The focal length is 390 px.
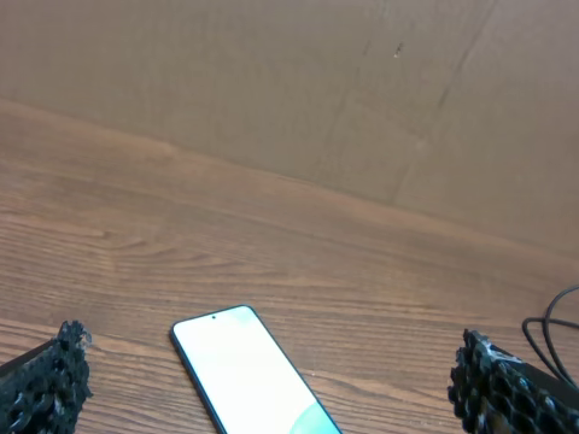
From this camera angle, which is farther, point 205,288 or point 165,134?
point 165,134

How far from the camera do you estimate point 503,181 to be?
687 mm

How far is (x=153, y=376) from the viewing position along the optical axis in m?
0.27

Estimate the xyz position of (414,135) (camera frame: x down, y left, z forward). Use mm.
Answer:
(-130, -198, 630)

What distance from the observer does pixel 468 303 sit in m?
0.49

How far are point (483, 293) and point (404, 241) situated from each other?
12.1cm

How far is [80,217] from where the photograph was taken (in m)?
0.38

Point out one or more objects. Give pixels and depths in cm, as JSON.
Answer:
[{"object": "phone", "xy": [252, 374], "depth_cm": 28.7}]

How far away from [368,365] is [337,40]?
1.405ft

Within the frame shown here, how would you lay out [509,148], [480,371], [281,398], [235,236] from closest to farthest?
[480,371] < [281,398] < [235,236] < [509,148]

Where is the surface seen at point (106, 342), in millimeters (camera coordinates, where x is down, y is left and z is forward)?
(90, 130, 274)

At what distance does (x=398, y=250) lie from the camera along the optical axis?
546 millimetres

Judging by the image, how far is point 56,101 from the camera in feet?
1.80

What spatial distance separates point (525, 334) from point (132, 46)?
2.040 feet

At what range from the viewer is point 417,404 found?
32.5 cm

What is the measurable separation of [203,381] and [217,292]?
0.325 ft

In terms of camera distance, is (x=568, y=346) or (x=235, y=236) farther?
(x=568, y=346)

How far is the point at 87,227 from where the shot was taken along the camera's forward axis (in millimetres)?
370
